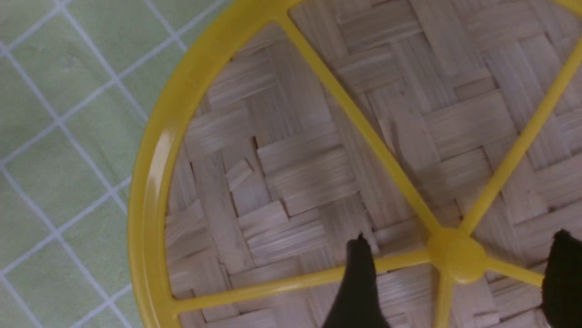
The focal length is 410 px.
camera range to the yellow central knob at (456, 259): 15.9 centimetres.
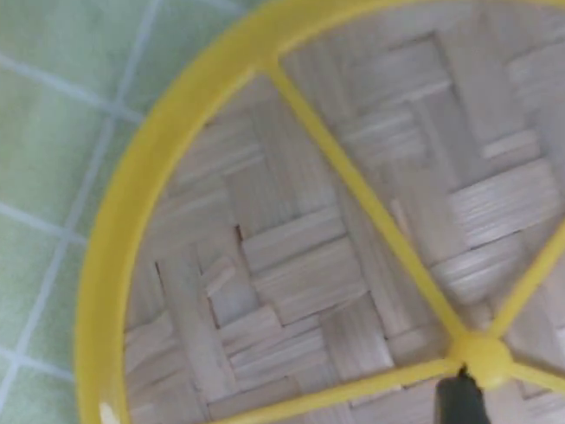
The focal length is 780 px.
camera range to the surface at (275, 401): 23.0 centimetres.
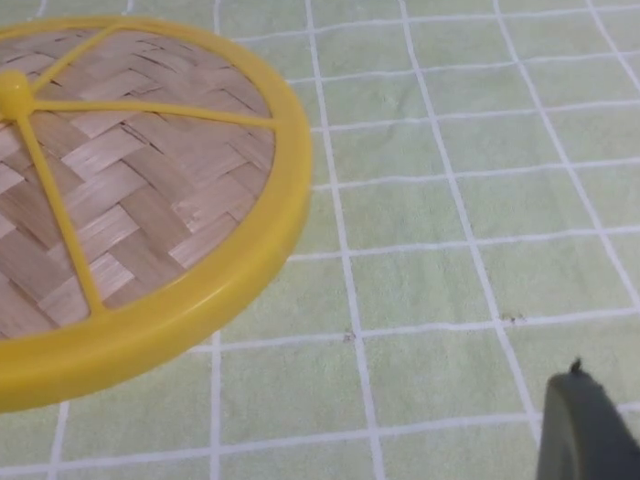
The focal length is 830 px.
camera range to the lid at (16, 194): 29.9 centimetres.
